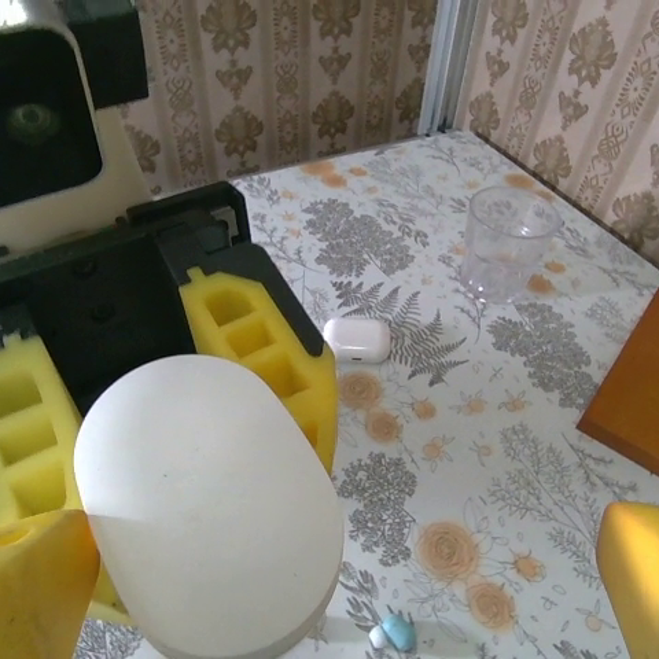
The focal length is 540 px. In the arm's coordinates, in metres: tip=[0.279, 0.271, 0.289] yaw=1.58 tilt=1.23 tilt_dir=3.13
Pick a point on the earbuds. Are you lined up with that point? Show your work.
Earbuds: at (393, 633)
Going straight down, the gripper lands at: (348, 533)
Offset right in the image ≈ 0.047 m
Offset up in the image ≈ 0.056 m, after correcting for the viewing angle (in raw pixels, the point is below the landing spot)
Image right, in the arm's axes = (cos(yaw), sin(yaw)) = (cos(1.58), sin(1.58)) = (-0.009, 1.000)
Image up, in the arm's axes = (-sin(yaw), cos(yaw)) = (-1.000, -0.009)
Move = offset right × image right + offset up × image up = 0.047 × (-0.009, 1.000) + 0.056 × (-1.000, -0.009) = (-0.056, 0.046) m
Goal = tip + move = (0.279, 0.271) + (-0.056, 0.046) = (0.223, 0.317) m
Distance to move = √((-0.056)² + 0.046²) = 0.072 m
Lined up (within 0.02 m)? 0.072 ≥ 0.02, so no
